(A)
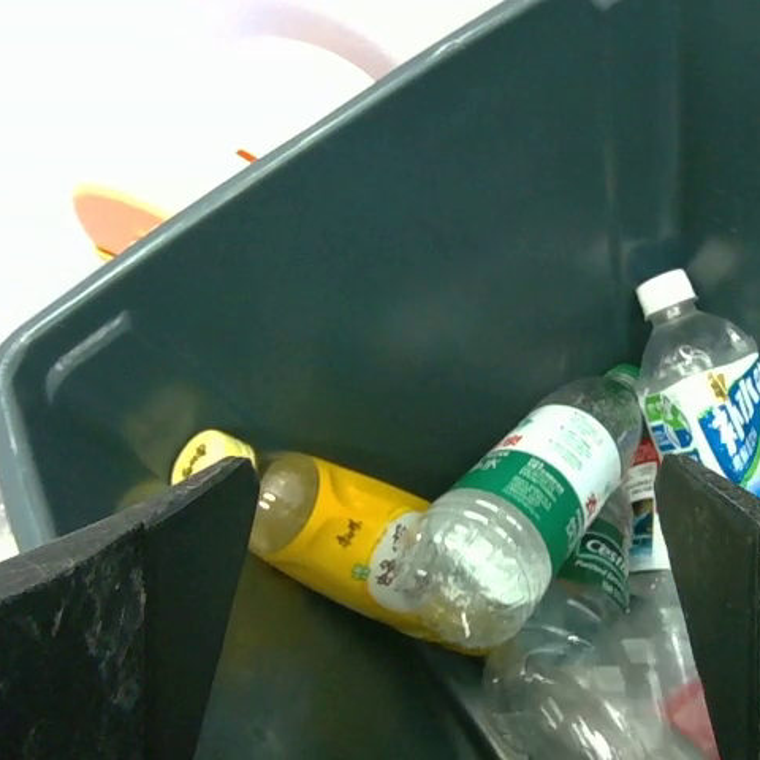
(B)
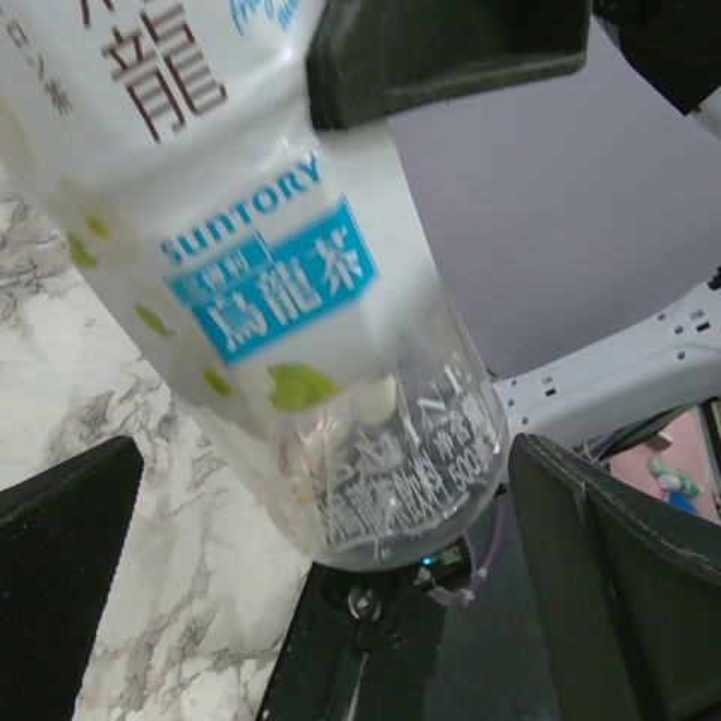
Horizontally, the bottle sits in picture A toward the right.
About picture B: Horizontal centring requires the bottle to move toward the right.
